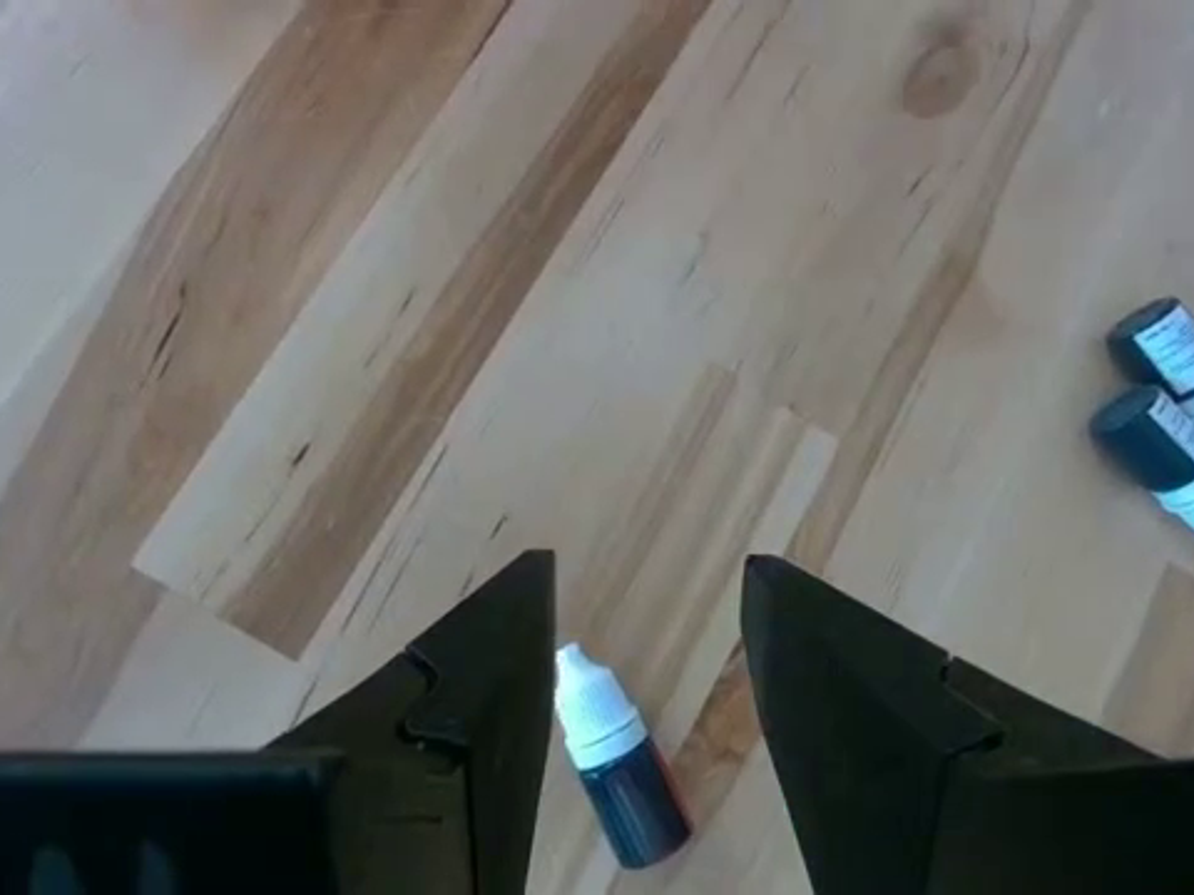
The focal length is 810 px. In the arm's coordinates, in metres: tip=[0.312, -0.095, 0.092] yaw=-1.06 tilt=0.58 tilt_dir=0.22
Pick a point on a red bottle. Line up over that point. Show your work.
Red bottle: pixel (618, 761)
Going straight down, the gripper lands at: (566, 609)
Offset right in the picture ≈ 0.009 m
Offset up in the picture ≈ -0.033 m
Picture right, in the arm's axes = (cos(yaw), sin(yaw)) = (cos(-1.06), sin(-1.06)) = (0.489, -0.872)
Picture up, in the arm's axes = (-sin(yaw), cos(yaw)) = (0.872, 0.489)
Move = offset right × picture right + offset up × picture up = 0.009 × (0.489, -0.872) + (-0.033) × (0.872, 0.489) = (-0.024, -0.024) m
Target = tip + move = (0.312, -0.095) + (-0.024, -0.024) = (0.288, -0.119) m
Distance to move = √((-0.024)² + (-0.024)²) = 0.034 m
Lined up to begin with (within 0.02 m)? 0.034 ≥ 0.02, so no
